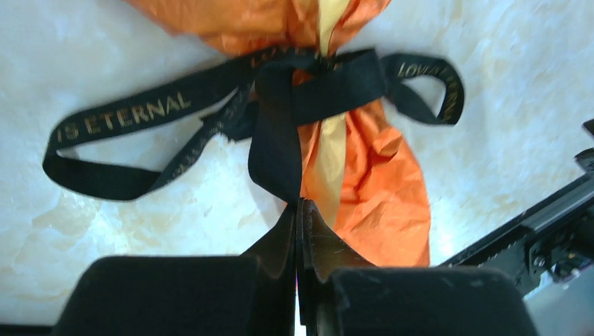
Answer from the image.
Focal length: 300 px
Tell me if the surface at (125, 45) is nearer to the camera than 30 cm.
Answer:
yes
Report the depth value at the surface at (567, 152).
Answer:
39.7 cm
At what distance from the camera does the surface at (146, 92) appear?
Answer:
18.7 cm
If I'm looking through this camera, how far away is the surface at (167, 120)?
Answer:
19.0 cm
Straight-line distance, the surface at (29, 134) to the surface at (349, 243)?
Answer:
24.1 cm
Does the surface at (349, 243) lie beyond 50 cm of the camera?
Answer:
no
